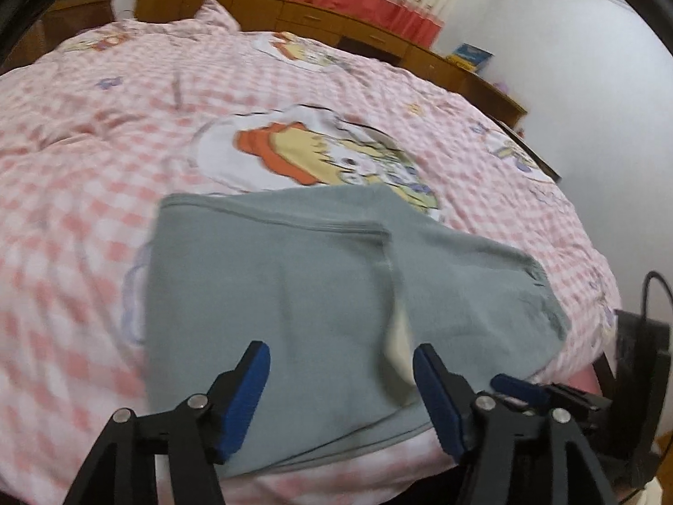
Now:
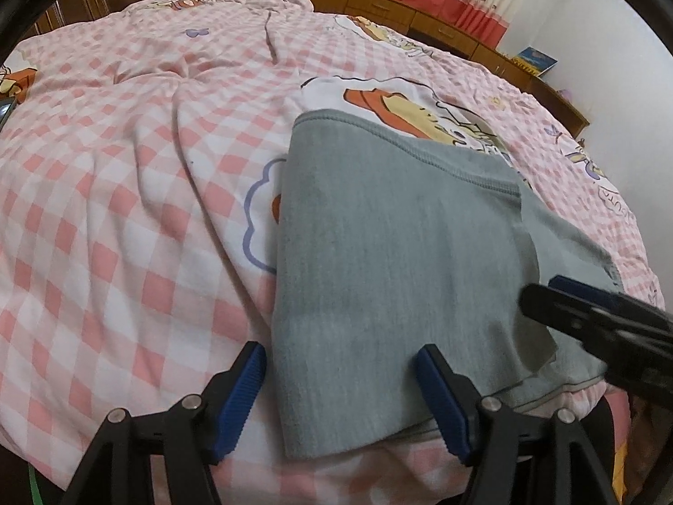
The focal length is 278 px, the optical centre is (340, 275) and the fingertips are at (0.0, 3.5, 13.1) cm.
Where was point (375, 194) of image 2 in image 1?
[215, 270]
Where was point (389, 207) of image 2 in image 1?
[229, 279]
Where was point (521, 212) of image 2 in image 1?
[389, 247]
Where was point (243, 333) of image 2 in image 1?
[134, 392]
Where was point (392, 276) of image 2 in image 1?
[232, 344]
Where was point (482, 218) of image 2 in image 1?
[336, 267]
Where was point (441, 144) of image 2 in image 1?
[309, 188]
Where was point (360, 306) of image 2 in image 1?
[200, 374]
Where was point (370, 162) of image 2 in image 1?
[211, 240]
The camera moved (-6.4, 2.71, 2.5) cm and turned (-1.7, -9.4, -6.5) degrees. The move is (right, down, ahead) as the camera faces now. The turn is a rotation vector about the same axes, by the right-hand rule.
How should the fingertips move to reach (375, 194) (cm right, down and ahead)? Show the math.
Same point in image 1: (215, 270)
Lens distortion: too large to triangulate
Depth by eye ≈ 13.3 cm
Right of the camera ≈ 1.8 cm
Down from the camera ≈ -4.0 cm
From the fingertips = (right, down, depth) − fingertips = (1.8, -4.0, 13.3) − (0.0, 3.5, 13.1) = (1.8, -7.5, 0.2) cm
Would closing now pinch that exact spot? no
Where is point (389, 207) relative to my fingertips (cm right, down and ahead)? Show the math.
Same point in image 1: (229, 279)
Lens distortion: too large to triangulate
Depth by eye ≈ 13.5 cm
Right of the camera ≈ 2.5 cm
Down from the camera ≈ -3.4 cm
From the fingertips = (right, down, depth) − fingertips = (2.5, -3.4, 13.5) − (0.0, 3.5, 13.1) = (2.5, -6.9, 0.4) cm
Would closing now pinch that exact spot? no
